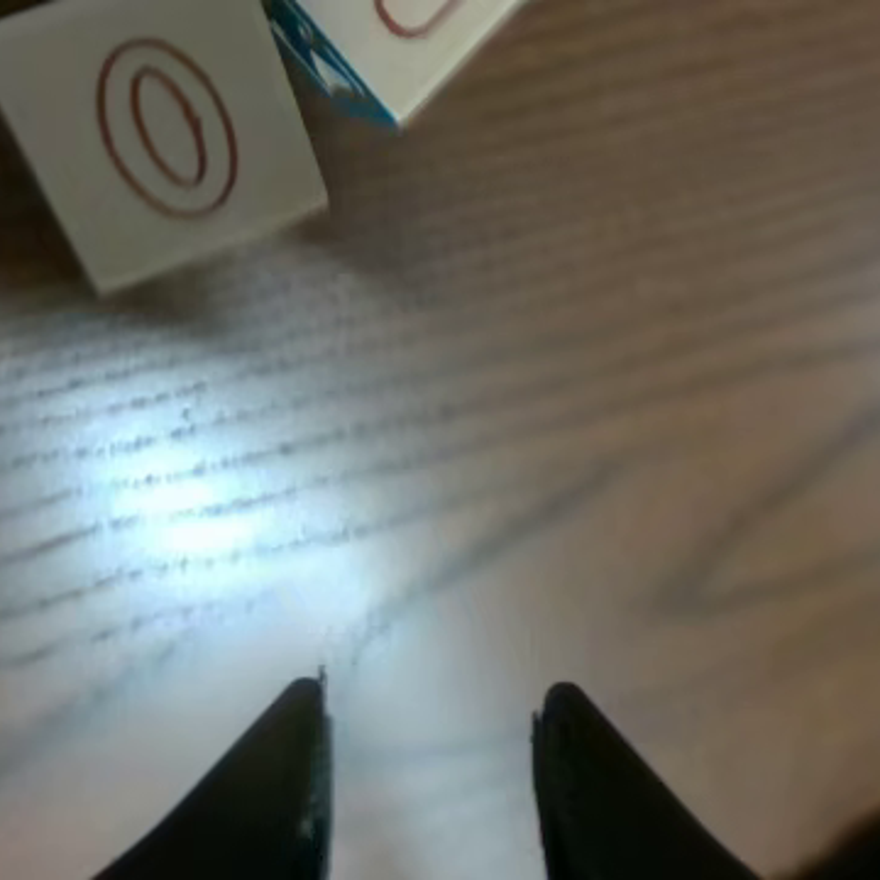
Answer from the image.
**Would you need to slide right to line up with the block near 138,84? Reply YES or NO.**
NO

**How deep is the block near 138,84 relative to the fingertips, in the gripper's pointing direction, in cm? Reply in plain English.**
Along the tool axis, the block near 138,84 sits beyond the tool tip by 2.3 cm.

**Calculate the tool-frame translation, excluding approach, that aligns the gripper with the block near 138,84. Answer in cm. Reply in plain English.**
The sideways and vertical offset from the gripper's axis to the block near 138,84 is 3.1 cm to the left and 6.9 cm up.

